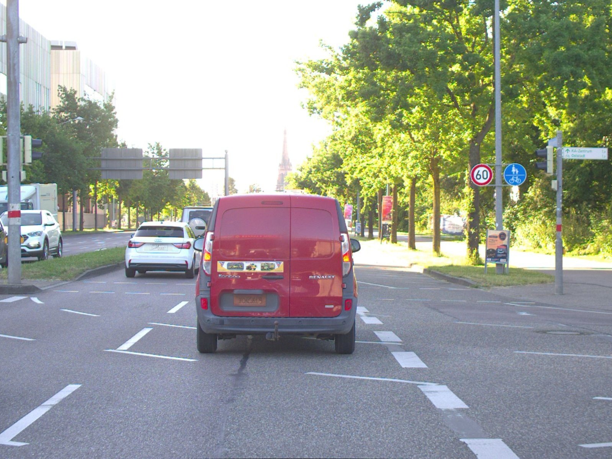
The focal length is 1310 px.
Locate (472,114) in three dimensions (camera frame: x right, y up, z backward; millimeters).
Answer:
(5436, 3733, -42766)

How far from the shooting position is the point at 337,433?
9062mm

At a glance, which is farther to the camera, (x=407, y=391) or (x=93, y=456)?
(x=407, y=391)

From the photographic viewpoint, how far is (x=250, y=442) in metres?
8.68

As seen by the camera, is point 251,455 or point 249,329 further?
point 249,329

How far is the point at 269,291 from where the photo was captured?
13.5m

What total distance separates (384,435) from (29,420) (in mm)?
2578

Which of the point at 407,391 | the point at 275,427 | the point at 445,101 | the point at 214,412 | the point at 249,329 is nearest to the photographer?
the point at 275,427

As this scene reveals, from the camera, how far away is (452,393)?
36.9 ft

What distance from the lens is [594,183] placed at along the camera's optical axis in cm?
5676

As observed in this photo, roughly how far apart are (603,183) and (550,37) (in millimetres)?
18824

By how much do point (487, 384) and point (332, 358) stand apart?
2.58 m

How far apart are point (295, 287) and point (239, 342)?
1.12 meters

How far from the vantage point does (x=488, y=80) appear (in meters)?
40.4

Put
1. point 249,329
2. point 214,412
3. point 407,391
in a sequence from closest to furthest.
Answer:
1. point 214,412
2. point 407,391
3. point 249,329

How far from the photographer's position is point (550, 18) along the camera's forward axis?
123 ft

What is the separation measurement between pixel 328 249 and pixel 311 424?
426 cm

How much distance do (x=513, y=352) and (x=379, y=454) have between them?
684cm

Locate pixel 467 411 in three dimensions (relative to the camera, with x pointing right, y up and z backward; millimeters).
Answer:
(1243, -1395, -10123)

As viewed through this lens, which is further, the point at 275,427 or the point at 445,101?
the point at 445,101

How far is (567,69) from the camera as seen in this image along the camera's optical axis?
3617 cm

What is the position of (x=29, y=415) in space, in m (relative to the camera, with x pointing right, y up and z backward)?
(-2.06, -1.38, -9.74)

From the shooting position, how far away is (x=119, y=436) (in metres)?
8.86
